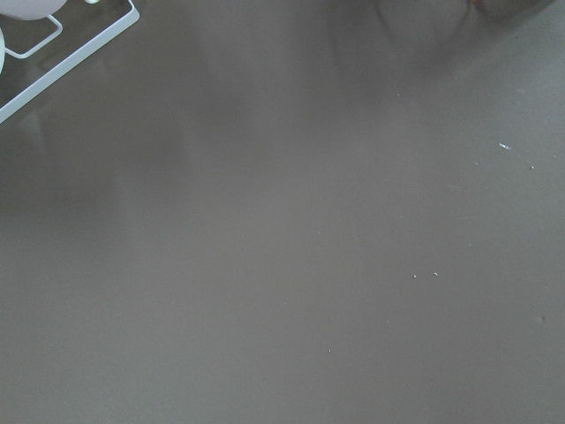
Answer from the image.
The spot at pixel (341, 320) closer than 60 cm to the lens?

yes

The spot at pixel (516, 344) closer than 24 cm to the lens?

no

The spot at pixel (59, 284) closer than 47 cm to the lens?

yes

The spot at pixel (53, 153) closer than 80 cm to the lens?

yes

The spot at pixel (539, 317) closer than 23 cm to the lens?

no

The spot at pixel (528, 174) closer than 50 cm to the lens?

yes

